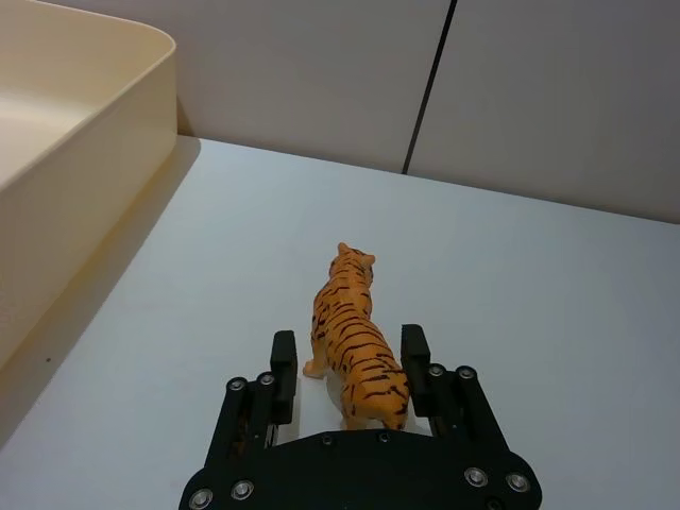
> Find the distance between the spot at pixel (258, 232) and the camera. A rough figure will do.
About 11 inches
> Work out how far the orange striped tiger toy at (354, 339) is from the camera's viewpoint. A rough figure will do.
About 6 inches
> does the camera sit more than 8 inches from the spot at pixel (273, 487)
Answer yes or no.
No
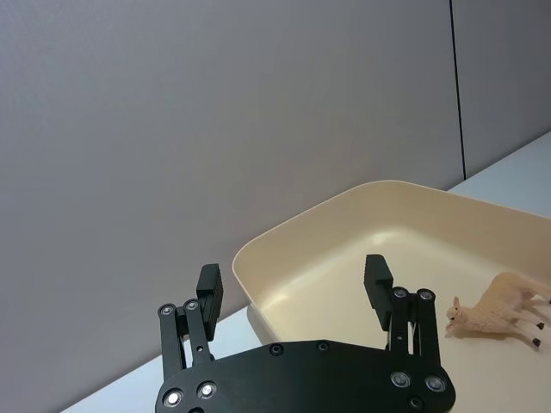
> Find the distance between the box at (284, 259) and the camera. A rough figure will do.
About 17 inches
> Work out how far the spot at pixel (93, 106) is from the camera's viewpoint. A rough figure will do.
About 12 inches
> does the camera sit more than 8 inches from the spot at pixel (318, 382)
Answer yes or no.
No
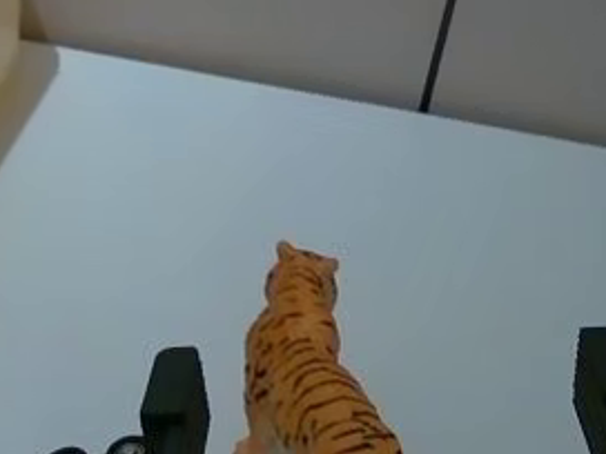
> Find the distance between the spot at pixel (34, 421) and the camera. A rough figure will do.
About 10 inches
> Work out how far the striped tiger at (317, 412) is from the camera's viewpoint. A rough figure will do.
About 8 inches
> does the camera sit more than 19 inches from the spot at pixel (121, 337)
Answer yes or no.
No
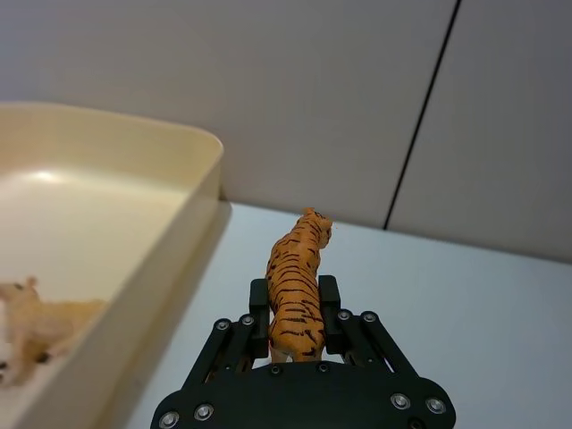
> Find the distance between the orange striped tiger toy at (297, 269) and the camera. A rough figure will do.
About 6 inches
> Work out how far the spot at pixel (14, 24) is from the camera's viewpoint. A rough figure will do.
About 13 inches
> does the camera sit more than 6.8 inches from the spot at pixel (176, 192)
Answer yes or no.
Yes
